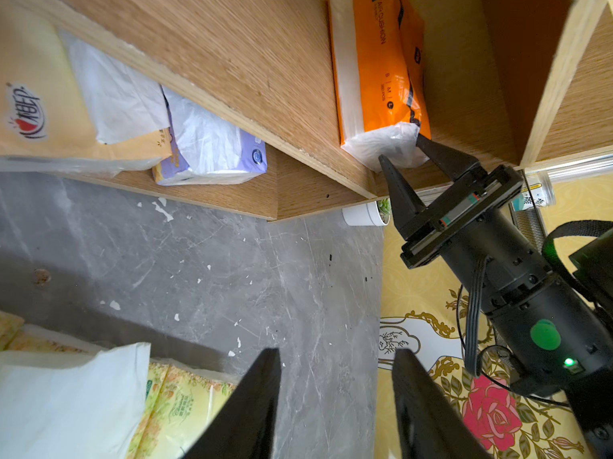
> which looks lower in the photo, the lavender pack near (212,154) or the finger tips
The finger tips are lower in the photo.
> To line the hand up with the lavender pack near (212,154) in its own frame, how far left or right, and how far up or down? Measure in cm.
Aligning the claw with the lavender pack near (212,154) in the gripper's frame takes 10 cm left and 3 cm up.
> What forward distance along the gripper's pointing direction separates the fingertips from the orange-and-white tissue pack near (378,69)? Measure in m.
0.19 m more.
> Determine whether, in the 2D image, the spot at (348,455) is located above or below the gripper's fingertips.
In the 2D image, the spot at (348,455) is below the gripper's fingertips.
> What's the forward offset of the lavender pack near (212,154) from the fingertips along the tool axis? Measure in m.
0.15 m ahead.
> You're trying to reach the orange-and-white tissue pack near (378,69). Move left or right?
My answer: right.
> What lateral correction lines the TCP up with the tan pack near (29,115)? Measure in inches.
For the tan pack near (29,115): 7 in left.
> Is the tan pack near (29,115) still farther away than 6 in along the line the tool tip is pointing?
No.
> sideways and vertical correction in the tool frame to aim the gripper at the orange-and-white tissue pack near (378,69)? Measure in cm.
The in-plane displacement from the gripper axis to the orange-and-white tissue pack near (378,69) amounts to 4 cm right and 9 cm up.
